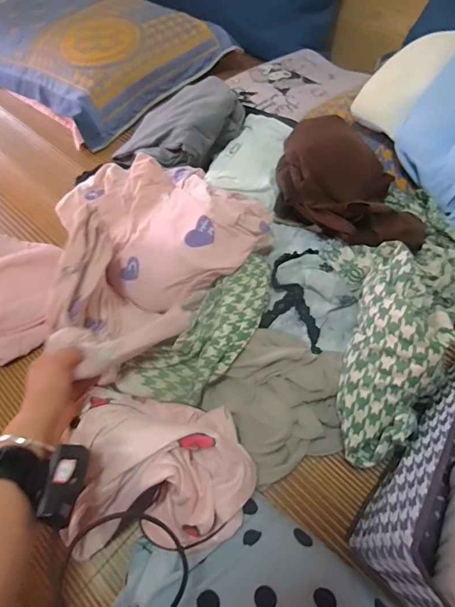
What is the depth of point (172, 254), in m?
0.541
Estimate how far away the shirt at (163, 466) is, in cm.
47.3
